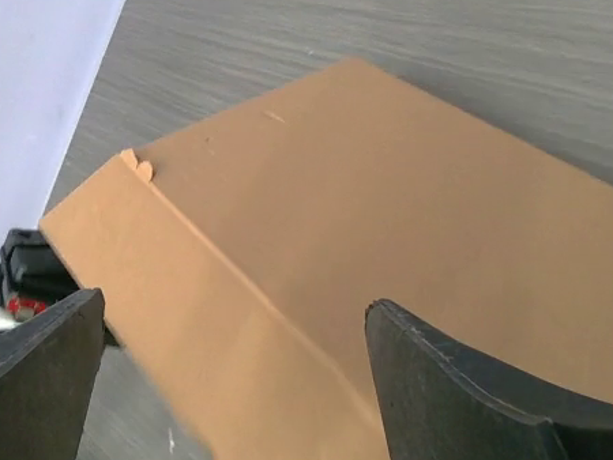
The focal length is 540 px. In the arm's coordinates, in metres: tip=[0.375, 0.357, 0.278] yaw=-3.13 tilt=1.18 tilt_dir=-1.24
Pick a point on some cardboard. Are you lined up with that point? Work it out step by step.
Cardboard: at (239, 241)
Spot straight below the gripper: (352, 317)
Error right in the image ≈ -0.051 m
Error up in the image ≈ 0.035 m
Image right, in the arm's axes = (cos(yaw), sin(yaw)) = (cos(-3.13), sin(-3.13)) = (-1.000, -0.012)
Image up, in the arm's axes = (-sin(yaw), cos(yaw)) = (0.012, -1.000)
Move = error right · image right + error up · image up = -0.051 · (-1.000, -0.012) + 0.035 · (0.012, -1.000) = (0.051, -0.034) m
Goal = tip + move = (0.375, 0.357) + (0.051, -0.034) = (0.426, 0.323) m
Distance to move = √(0.051² + (-0.034)²) = 0.061 m
Lined up (within 0.02 m)? 0.061 ≥ 0.02, so no
